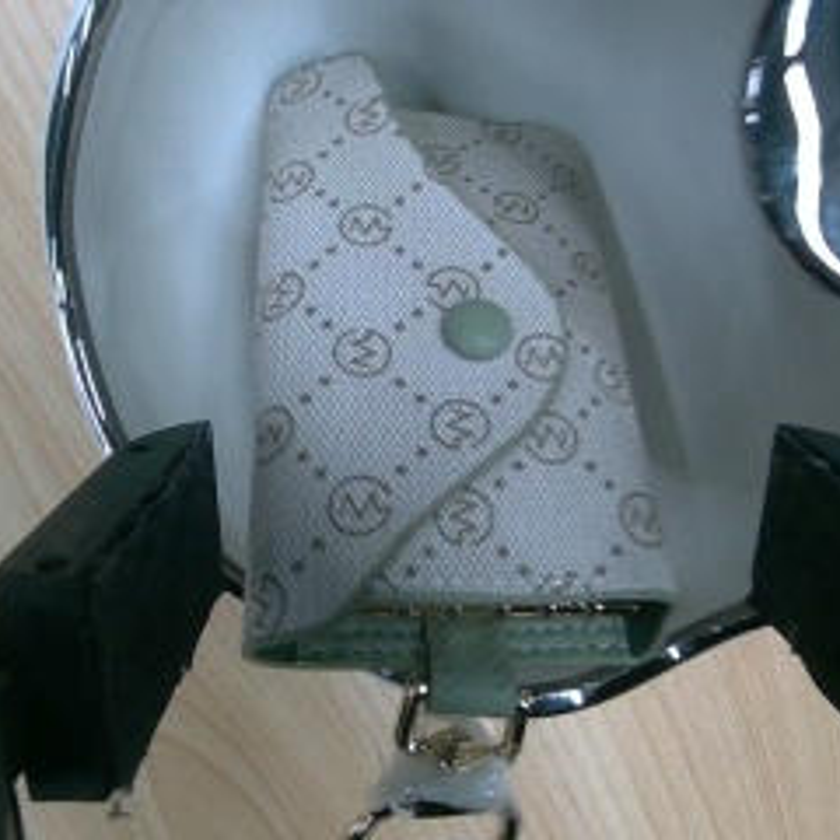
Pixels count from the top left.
[request] If your backpack had only a little room left, which would be easier to squeeze in: the grey monogram-patterned pouch @ column 463, row 565 or the green snap button @ column 477, row 323?
[reply] the green snap button
[request] If both were moved onto an empty tray, which would take up more of its surface, the green snap button @ column 477, row 323 or the grey monogram-patterned pouch @ column 463, row 565?
[reply] the grey monogram-patterned pouch
